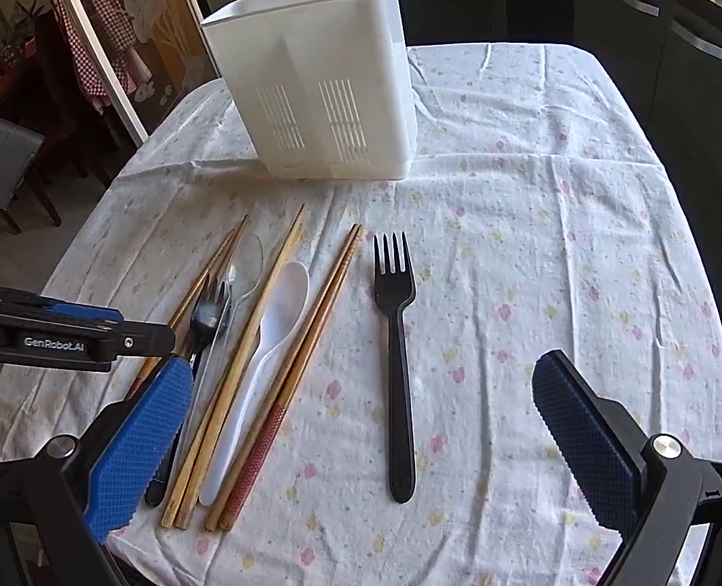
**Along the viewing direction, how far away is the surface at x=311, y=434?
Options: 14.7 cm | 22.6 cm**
22.6 cm

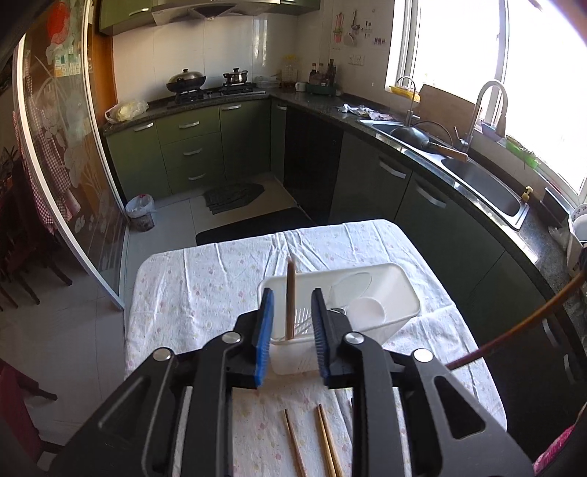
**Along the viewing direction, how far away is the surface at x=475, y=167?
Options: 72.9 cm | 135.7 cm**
72.9 cm

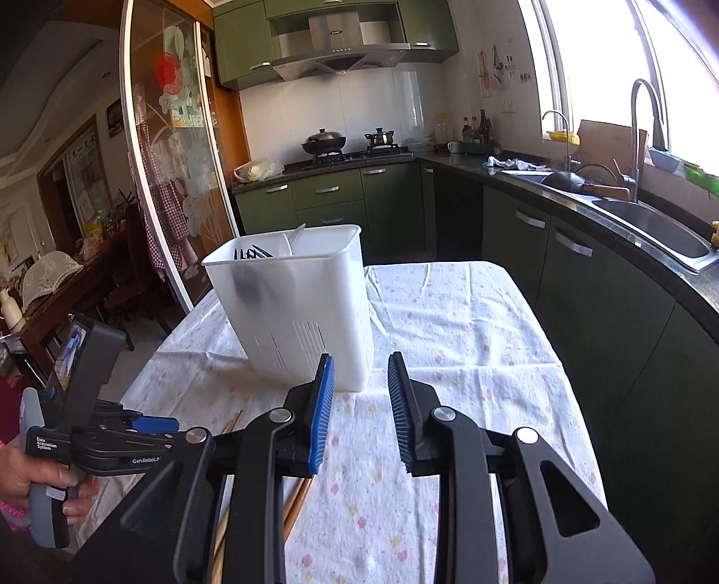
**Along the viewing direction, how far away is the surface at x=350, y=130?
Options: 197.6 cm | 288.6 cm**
197.6 cm

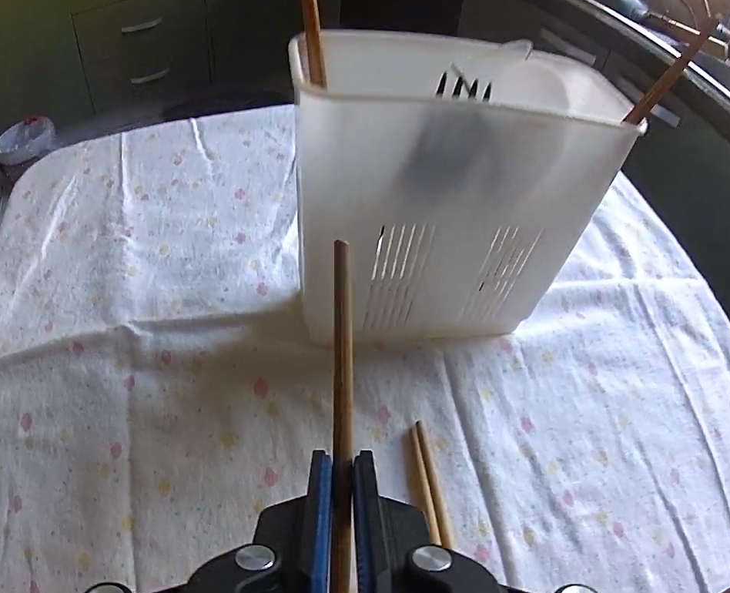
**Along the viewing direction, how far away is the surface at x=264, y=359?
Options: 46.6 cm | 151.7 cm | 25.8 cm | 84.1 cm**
25.8 cm

